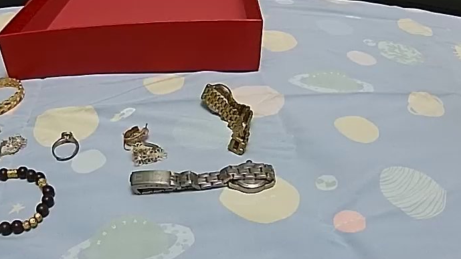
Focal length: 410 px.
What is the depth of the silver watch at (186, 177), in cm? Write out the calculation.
True span ≈ 9.0 cm
Edges: (130, 178), (275, 176)
Span in pixels = sqrt((275 - 130)^2 + (178 - 176)^2) = 145 px
Distance = focal length * true span / span in pixels = 410 * 9.0 / 145 = 25.4 cm
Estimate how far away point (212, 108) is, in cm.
31.2
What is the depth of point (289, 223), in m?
0.234
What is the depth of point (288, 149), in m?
0.281
